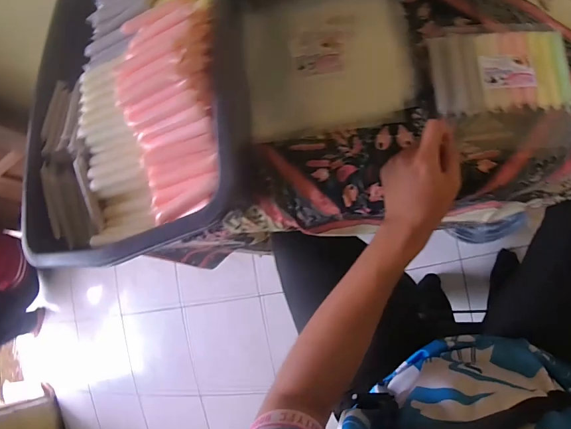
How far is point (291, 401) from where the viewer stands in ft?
1.30

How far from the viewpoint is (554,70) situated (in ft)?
1.29

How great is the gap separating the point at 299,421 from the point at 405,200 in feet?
0.83

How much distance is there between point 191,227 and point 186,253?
13.03 inches

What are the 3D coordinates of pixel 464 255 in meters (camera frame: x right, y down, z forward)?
(0.501, 0.119, 1.069)

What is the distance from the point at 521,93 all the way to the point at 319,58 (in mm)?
268

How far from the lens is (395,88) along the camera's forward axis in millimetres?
484

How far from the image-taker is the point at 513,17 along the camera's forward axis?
1.459ft

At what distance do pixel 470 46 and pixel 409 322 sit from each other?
1.919ft

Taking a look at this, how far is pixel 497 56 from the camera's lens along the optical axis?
16.46 inches

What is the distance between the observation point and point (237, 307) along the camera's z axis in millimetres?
1296

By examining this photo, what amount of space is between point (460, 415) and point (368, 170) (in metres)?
0.30

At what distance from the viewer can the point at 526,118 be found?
1.350ft

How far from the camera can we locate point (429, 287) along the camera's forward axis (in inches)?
38.02

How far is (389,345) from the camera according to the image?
0.72 m

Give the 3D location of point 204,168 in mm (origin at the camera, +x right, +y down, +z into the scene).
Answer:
(-88, -48, 429)

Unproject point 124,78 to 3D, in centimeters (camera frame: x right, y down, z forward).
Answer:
(-19.8, -15.4, 43.8)
